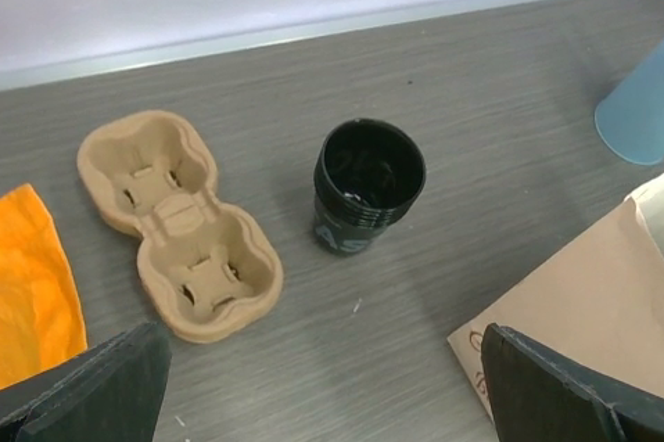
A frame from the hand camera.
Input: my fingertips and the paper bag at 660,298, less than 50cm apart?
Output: yep
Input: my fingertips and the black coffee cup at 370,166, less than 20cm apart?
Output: nope
